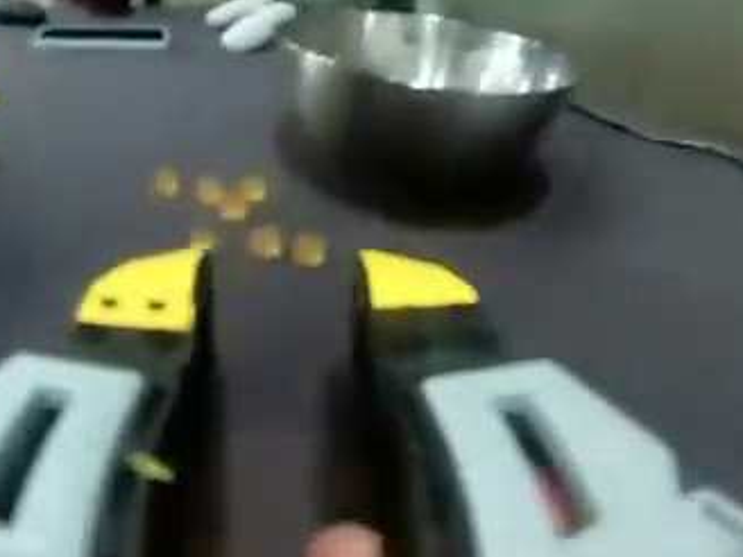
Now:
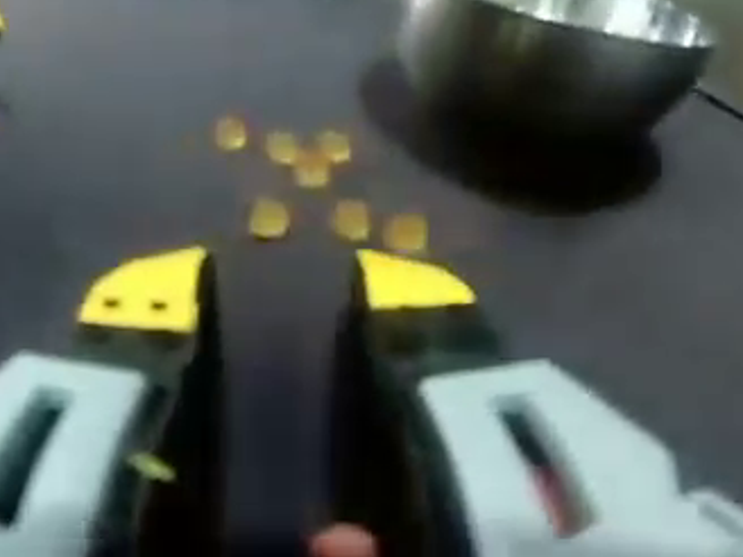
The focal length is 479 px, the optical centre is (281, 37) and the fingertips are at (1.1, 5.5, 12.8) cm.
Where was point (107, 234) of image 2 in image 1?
[72, 269]
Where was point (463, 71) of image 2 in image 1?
[351, 128]
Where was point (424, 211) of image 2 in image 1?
[323, 233]
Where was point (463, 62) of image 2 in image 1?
[350, 121]
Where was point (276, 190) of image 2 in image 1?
[206, 223]
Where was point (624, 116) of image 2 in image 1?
[488, 151]
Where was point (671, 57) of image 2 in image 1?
[529, 104]
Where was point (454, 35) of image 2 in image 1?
[340, 99]
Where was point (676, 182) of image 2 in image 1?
[565, 195]
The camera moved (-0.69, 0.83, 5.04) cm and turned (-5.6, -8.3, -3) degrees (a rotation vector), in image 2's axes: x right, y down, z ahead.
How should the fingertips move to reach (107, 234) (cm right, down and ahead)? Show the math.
Same point in image 1: (72, 269)
Lens distortion: too large to triangulate
Estimated depth ≈ 15.4 cm
Right of the camera ≈ -6.3 cm
Down from the camera ≈ 7.1 cm
From the fingertips = (right, down, depth) − fingertips = (-6.3, 7.1, 15.4) − (1.1, 5.5, 12.8) = (-7.4, 1.6, 2.6) cm
Would the fingertips close on that exact spot? no
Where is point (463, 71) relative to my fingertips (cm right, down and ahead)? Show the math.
Same point in image 1: (351, 128)
Lens distortion: too large to triangulate
Estimated depth ≈ 19.0 cm
Right of the camera ≈ 7.6 cm
Down from the camera ≈ 1.4 cm
From the fingertips = (right, down, depth) − fingertips = (7.6, 1.4, 19.0) − (1.1, 5.5, 12.8) = (6.5, -4.1, 6.2) cm
Would the fingertips close on that exact spot? no
